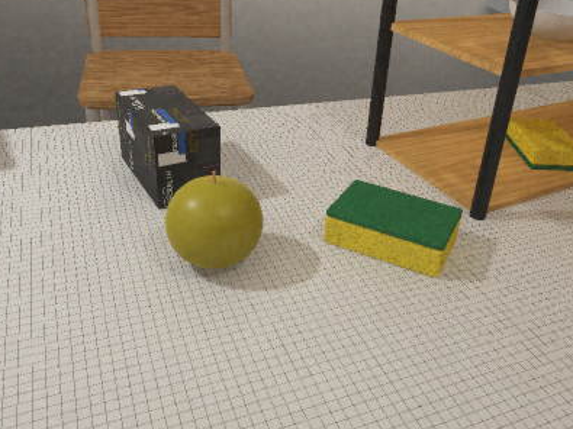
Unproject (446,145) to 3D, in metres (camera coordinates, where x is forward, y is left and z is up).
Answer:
(0.709, -0.201, 0.087)

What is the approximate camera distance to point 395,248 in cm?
49.7

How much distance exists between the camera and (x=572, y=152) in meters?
0.65

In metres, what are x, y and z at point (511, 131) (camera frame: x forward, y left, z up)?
(0.717, -0.289, 0.107)

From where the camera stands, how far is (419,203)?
531mm

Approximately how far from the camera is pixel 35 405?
374 mm

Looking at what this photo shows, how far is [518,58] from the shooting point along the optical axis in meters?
0.49

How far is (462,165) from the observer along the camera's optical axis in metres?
0.66

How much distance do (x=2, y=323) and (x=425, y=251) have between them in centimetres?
32.6

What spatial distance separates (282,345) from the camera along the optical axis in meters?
0.42

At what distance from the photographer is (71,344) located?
0.42 meters

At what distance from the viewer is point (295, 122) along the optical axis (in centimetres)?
76.9

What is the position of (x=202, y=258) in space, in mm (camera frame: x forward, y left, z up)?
(462, 65, -34)
